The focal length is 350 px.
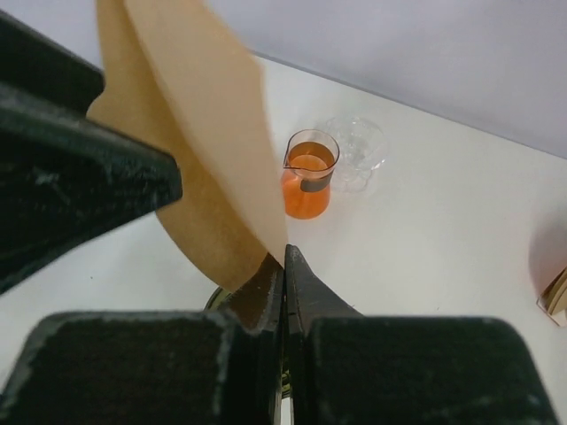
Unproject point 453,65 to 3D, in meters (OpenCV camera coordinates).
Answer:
(0.297, -0.267, 0.615)

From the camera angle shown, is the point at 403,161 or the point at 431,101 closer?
the point at 403,161

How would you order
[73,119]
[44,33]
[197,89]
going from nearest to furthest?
[73,119] < [197,89] < [44,33]

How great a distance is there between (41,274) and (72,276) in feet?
0.14

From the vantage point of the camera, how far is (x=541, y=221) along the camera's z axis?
0.60 meters

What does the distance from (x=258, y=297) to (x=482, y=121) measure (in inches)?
29.26

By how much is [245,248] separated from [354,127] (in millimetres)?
572

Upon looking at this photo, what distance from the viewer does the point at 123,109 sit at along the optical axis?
113 millimetres

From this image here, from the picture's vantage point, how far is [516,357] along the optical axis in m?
0.03

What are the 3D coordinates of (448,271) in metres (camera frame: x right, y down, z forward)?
(0.253, 0.089, 0.540)

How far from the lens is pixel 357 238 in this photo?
553 mm

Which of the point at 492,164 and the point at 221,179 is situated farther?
the point at 492,164

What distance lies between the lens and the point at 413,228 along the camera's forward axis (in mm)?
571

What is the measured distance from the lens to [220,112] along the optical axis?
0.12 meters

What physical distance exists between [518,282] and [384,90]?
17.11 inches

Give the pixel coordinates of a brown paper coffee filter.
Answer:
(191, 151)

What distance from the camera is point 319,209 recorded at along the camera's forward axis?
55.2 centimetres

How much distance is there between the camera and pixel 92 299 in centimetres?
47.9
